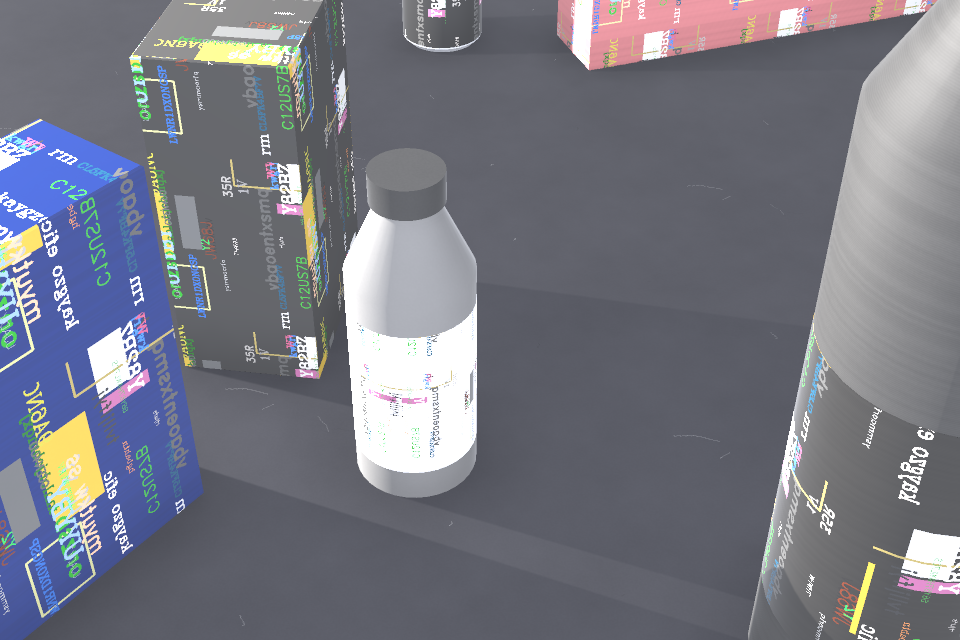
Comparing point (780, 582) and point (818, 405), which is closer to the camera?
point (818, 405)

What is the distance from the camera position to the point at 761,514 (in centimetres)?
55.2

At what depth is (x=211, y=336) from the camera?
24.04 inches

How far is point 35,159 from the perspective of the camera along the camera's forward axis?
18.12 inches

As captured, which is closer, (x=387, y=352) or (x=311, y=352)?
(x=387, y=352)

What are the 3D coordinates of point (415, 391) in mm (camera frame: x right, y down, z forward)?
(-26, 28, 521)

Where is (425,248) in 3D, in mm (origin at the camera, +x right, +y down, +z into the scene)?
(-20, -27, 491)

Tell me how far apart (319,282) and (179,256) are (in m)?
0.063

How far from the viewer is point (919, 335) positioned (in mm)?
353

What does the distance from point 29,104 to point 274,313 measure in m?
0.321

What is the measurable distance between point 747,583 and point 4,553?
0.929 ft

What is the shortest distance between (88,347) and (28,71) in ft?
1.470

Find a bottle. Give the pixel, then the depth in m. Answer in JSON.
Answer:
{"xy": [412, 331], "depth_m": 0.502}

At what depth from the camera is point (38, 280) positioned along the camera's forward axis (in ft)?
1.437

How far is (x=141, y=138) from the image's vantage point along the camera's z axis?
0.789m

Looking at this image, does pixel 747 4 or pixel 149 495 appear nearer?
pixel 149 495

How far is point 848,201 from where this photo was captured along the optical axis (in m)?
0.365

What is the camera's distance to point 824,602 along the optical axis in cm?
43.0
